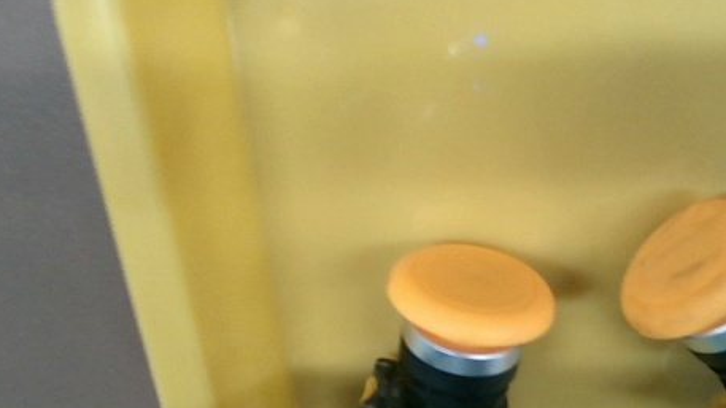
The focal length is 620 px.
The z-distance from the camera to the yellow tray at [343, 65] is 14.6 cm.
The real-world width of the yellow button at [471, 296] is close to 3.7 cm.
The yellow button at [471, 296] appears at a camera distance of 13.7 cm.
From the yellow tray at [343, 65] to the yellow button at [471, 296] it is 6.2 cm.
